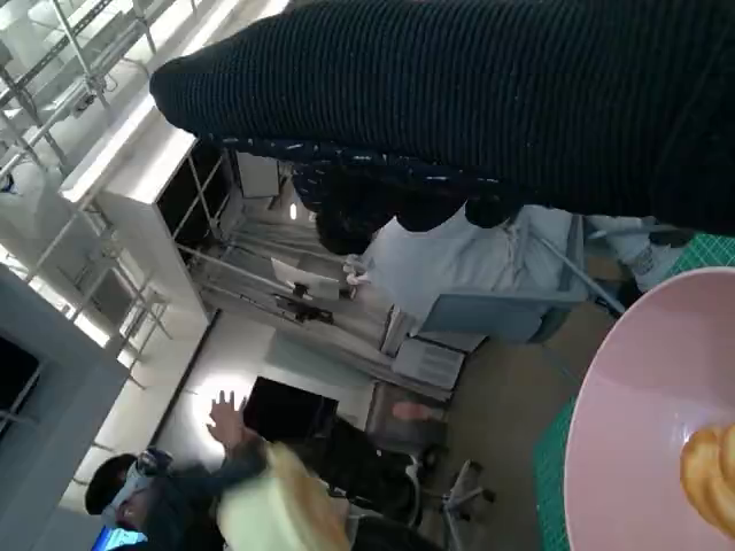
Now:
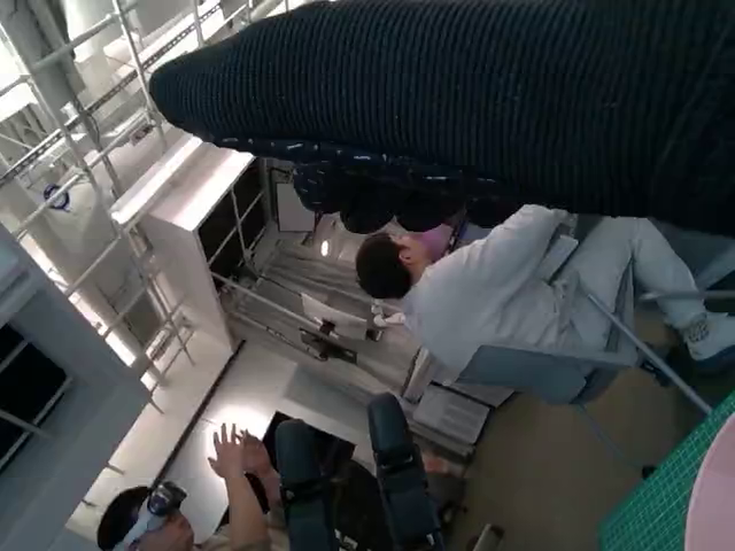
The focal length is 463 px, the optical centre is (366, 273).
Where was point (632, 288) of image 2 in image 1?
[582, 228]
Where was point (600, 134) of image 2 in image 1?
on the gripper
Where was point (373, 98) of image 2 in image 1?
on the gripper
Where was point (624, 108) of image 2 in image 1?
on the gripper
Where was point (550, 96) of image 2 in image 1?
on the gripper
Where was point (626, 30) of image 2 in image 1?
on the gripper
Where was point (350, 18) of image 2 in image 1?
on the gripper
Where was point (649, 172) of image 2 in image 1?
on the gripper
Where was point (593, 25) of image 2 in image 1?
on the gripper
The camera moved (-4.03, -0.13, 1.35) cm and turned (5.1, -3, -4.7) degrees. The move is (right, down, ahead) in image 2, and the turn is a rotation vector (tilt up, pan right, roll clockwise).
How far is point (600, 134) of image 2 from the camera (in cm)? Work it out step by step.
Match in image 1: it moves with the camera, so can't triangulate
Estimated depth ≈ 5.8 cm
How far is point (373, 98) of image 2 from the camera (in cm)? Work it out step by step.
Match in image 1: it moves with the camera, so can't triangulate
Estimated depth ≈ 6.8 cm
